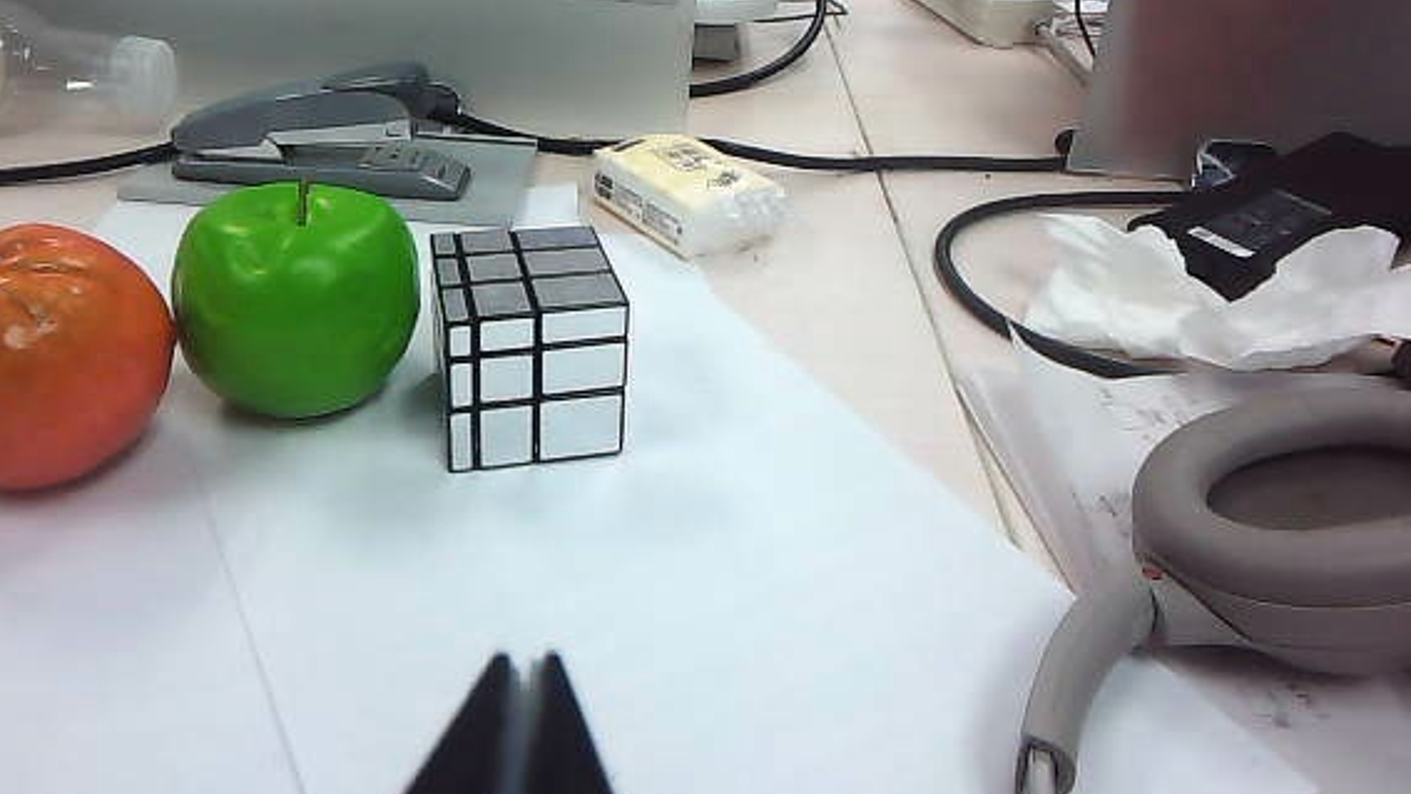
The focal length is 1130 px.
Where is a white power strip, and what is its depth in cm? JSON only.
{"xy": [994, 16], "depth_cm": 80.4}
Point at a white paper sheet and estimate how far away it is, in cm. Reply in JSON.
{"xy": [800, 638], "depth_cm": 31.2}
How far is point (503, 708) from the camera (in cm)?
8.6
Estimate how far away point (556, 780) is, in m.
0.080
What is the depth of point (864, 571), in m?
0.336
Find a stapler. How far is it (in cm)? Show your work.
Location: (342, 128)
Opposite edges: (172, 130), (414, 130)
Apparent span = 414 - 172 = 242 px
Physical span ≈ 11.2 cm
Distance from the camera = focal length · physical span / apparent span = 1130 · 11.2 / 242 = 52.3 cm
